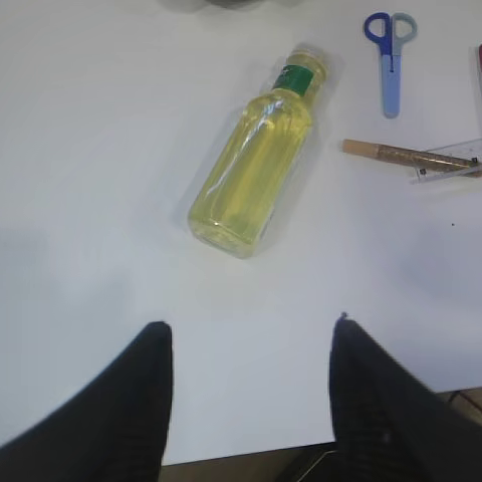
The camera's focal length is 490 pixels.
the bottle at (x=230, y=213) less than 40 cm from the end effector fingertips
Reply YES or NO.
YES.
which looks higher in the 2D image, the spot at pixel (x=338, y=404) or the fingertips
The fingertips.
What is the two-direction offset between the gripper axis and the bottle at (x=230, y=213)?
1.4 cm left and 5.7 cm down.
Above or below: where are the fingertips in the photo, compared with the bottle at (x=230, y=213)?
Below.
